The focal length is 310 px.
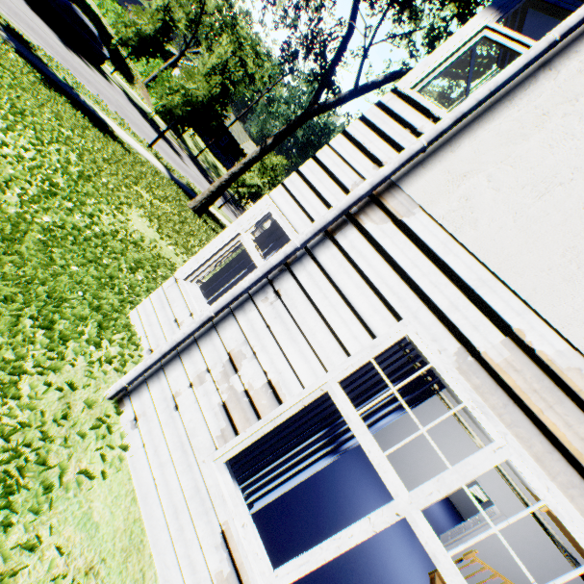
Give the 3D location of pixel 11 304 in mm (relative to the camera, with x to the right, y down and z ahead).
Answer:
(-2673, 117, 2876)

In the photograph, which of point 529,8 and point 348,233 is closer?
point 348,233

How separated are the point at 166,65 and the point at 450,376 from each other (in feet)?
133

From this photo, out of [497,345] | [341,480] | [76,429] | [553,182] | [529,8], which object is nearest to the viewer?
[497,345]

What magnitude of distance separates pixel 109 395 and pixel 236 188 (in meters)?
22.8

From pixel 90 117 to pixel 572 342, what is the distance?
53.9 feet

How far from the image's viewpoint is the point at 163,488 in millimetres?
2688

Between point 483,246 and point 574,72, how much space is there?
59.7 inches

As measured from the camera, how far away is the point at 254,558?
2.29m

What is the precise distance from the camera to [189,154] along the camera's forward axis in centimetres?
3060

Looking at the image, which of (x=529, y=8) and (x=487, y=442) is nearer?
(x=529, y=8)

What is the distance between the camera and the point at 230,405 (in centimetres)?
267

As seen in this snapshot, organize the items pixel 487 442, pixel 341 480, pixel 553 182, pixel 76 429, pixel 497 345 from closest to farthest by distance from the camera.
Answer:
pixel 497 345, pixel 553 182, pixel 76 429, pixel 341 480, pixel 487 442

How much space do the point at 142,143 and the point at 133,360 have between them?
1790 cm

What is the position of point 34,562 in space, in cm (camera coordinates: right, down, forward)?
(-161, 169, 188)

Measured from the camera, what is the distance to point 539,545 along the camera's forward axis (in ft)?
29.0

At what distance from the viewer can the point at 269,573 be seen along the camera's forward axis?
2.26 m

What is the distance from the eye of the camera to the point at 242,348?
2.78 meters

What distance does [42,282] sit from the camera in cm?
336

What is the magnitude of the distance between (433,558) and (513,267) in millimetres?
1947

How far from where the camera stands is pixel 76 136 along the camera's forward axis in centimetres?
877

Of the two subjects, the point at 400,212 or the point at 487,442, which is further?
the point at 487,442

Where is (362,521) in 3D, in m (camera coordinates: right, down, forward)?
(0.48, 1.57, 2.10)
